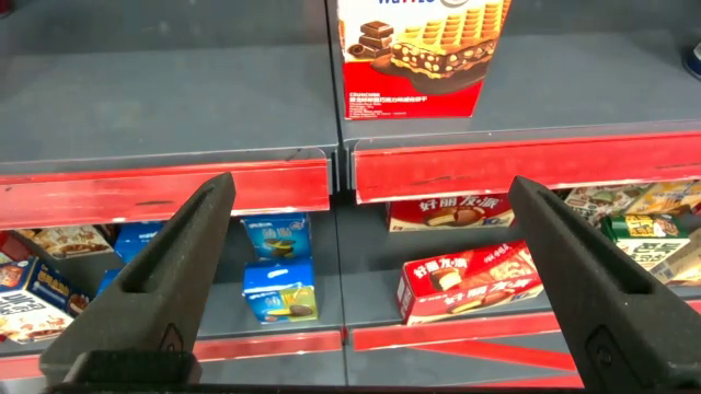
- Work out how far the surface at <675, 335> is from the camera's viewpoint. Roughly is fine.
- About 7 centimeters
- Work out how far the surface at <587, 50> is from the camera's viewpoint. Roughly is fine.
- About 31 centimeters
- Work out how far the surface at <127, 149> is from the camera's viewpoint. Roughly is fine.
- About 25 centimeters
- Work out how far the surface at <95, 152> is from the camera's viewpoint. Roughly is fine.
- About 25 centimeters
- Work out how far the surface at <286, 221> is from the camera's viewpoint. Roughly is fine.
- About 54 centimeters
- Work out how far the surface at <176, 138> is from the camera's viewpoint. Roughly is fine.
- About 26 centimeters
